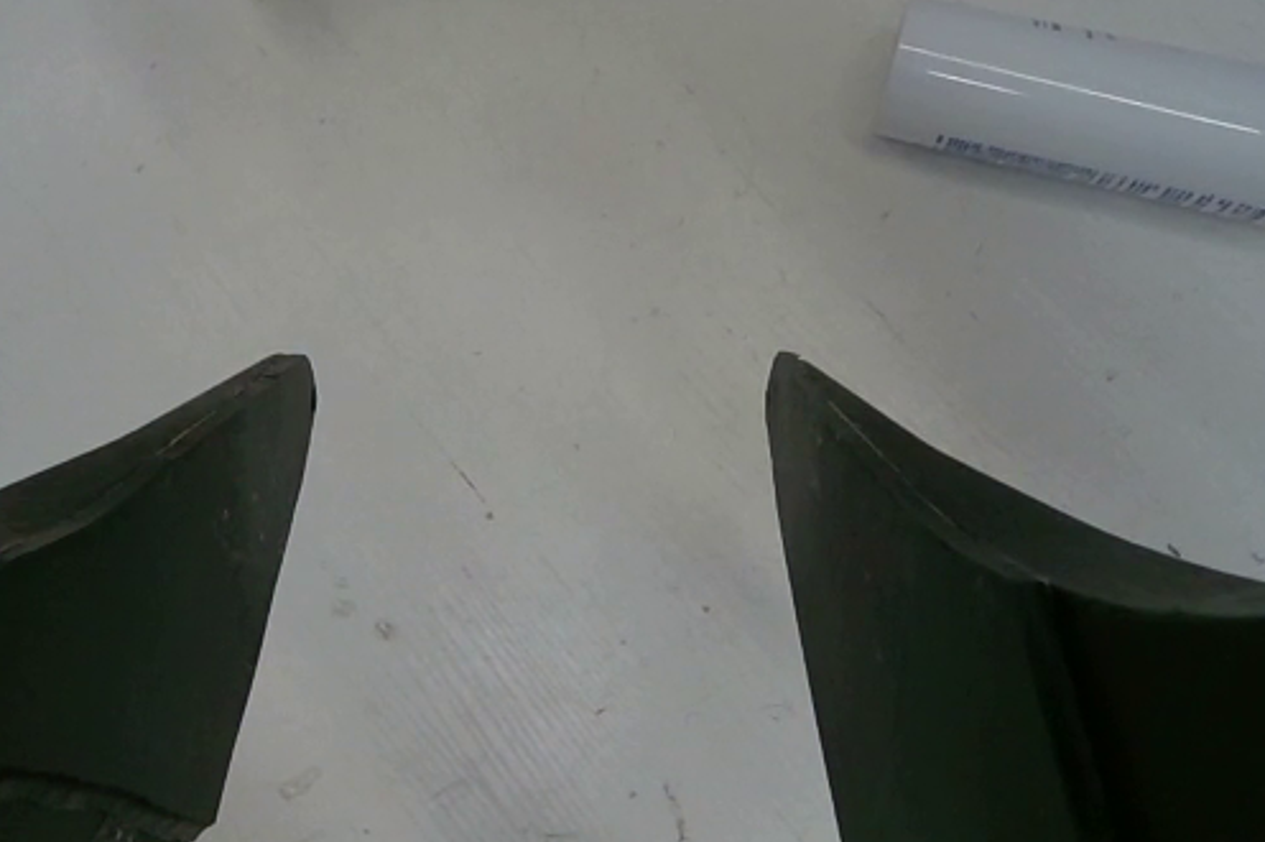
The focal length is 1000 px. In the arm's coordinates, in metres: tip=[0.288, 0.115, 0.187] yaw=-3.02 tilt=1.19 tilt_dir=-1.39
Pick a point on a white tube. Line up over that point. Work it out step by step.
White tube: at (1217, 136)
Where the gripper would land: (636, 487)
Gap right in the image ≈ 0.166 m
Gap up in the image ≈ 0.091 m
Image right, in the arm's axes = (cos(yaw), sin(yaw)) = (cos(-3.02), sin(-3.02)) = (-0.993, -0.121)
Image up, in the arm's axes = (-sin(yaw), cos(yaw)) = (0.121, -0.993)
Move = gap right · image right + gap up · image up = 0.166 · (-0.993, -0.121) + 0.091 · (0.121, -0.993) = (-0.154, -0.110) m
Goal = tip + move = (0.288, 0.115) + (-0.154, -0.110) = (0.134, 0.005) m
Distance to move = √((-0.154)² + (-0.110)²) = 0.189 m
Lined up to begin with (within 0.02 m)? 0.189 ≥ 0.02, so no
